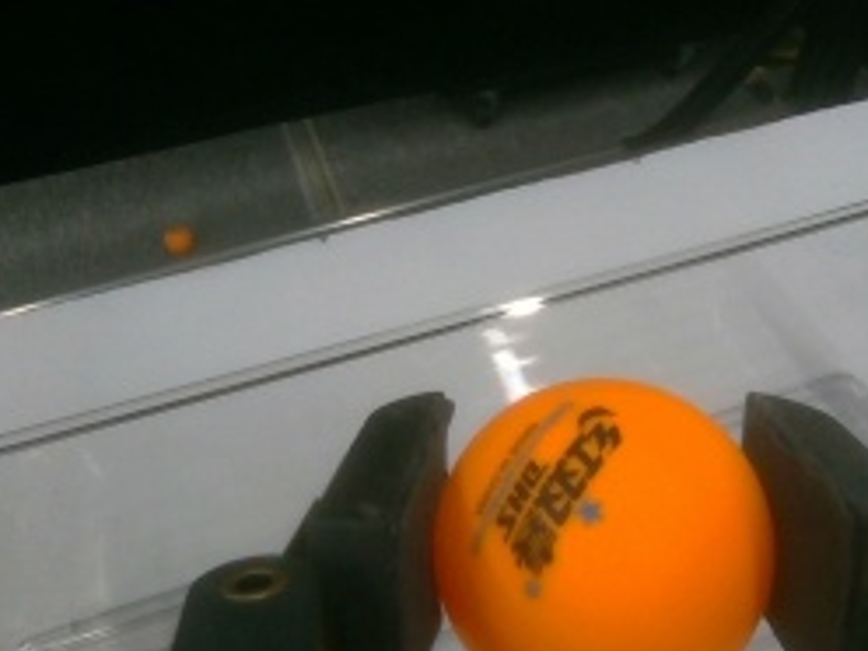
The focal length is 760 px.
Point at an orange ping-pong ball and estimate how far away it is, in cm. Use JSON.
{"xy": [600, 544], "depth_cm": 7.4}
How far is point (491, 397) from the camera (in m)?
0.231
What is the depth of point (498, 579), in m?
0.076
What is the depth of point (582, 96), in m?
1.399
